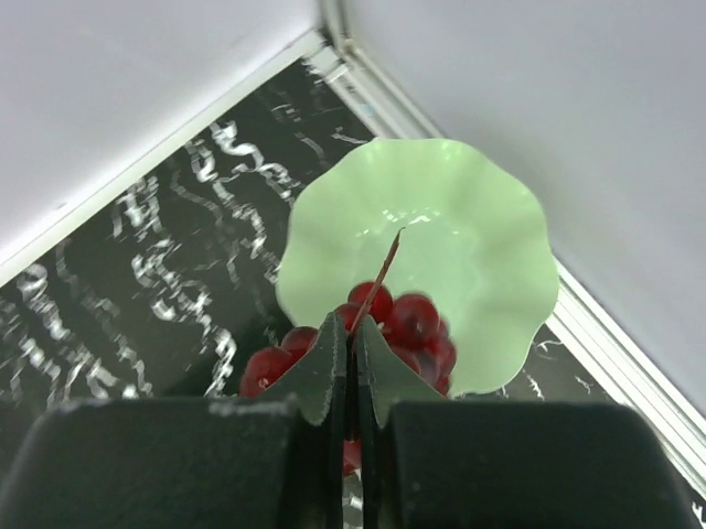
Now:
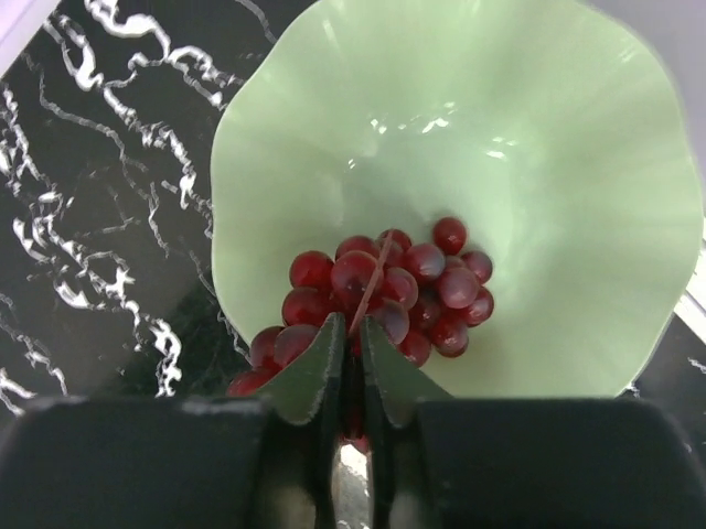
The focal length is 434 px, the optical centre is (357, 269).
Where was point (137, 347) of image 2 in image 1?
[202, 350]
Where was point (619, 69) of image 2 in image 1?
[513, 197]
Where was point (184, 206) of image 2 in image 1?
[253, 257]
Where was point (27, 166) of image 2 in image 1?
[152, 224]
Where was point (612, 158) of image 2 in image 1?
[515, 243]
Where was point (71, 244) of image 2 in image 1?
[172, 274]
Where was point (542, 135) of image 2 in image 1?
[479, 230]
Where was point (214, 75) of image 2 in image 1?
[286, 181]
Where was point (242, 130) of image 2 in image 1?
[309, 209]
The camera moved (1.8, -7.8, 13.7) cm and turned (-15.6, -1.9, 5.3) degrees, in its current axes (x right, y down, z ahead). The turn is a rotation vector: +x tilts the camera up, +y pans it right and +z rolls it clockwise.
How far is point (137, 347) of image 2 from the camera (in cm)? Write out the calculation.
Match in image 1: (202, 350)
Lens distortion: small
With the camera's turn undone = (202, 350) rotated by (15.6, 1.9, -5.3) degrees = (223, 244)
Disparity in y = 244 - 347 = -103 px
Pixels from centre = 244 - 269 = -25 px
Depth = (focal length · move down - pixels from centre · move ahead) / disparity = (434 · (-7.8) - (-25) · 13.7) / (-103) = (-3385.2 - (-342.5)) / (-103) = -3042.7 / (-103) = 29.5 cm
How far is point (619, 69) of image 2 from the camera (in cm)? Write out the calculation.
Match in image 1: (513, 197)
Lens distortion: small
With the camera's turn undone = (513, 197) rotated by (15.6, 1.9, -5.3) degrees = (531, 48)
Disparity in x = 531 - 619 = -88 px
Pixels from centre = 531 - 357 = 174 px
Depth = (focal length · move right - pixels from centre · move ahead) / disparity = (434 · 1.8 - 174 · 13.7) / (-88) = (781.2 - 2383.8) / (-88) = -1602.6 / (-88) = 18.2 cm
